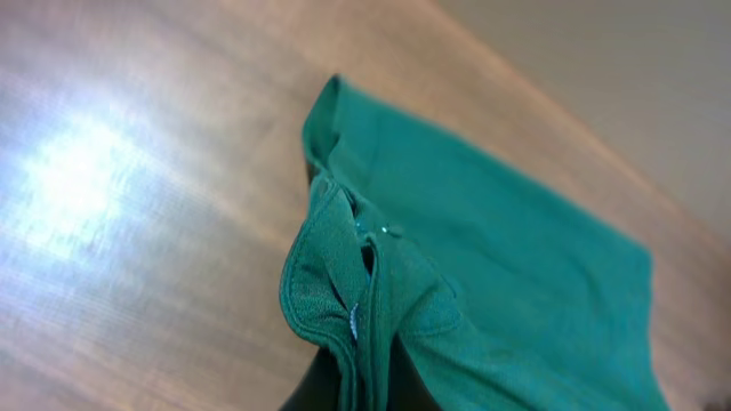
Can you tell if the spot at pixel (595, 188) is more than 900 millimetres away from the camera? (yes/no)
No
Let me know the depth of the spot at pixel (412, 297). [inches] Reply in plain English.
Relative to the camera, the spot at pixel (412, 297) sits at a depth of 13.0 inches.
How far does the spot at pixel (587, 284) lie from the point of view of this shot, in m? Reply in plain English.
The spot at pixel (587, 284) appears at a camera distance of 0.437 metres.
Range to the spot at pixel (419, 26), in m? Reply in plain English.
In this image, the depth of the spot at pixel (419, 26) is roughly 0.453 metres.
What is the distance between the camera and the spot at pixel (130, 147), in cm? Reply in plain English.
The depth of the spot at pixel (130, 147) is 28.6 centimetres.
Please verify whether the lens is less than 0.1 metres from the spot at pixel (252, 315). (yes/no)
No
